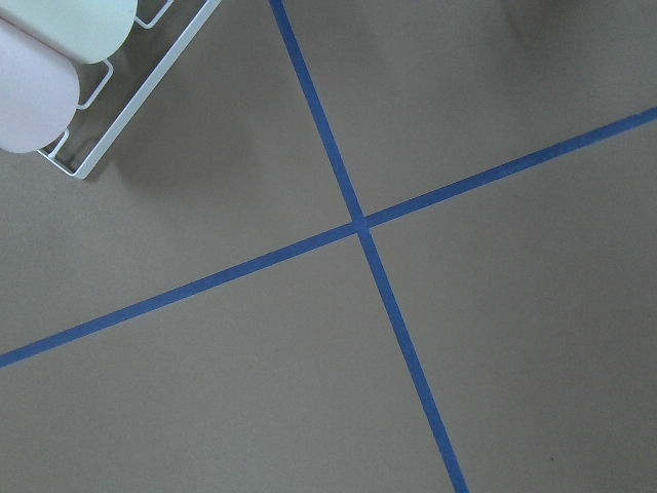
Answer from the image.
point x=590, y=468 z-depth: 0.361 m
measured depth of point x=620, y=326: 0.365 m
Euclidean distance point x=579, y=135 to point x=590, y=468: 0.257 m
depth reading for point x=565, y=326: 0.369 m
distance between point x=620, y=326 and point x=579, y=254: 0.062 m
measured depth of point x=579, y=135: 0.376 m
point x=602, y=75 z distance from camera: 0.377 m
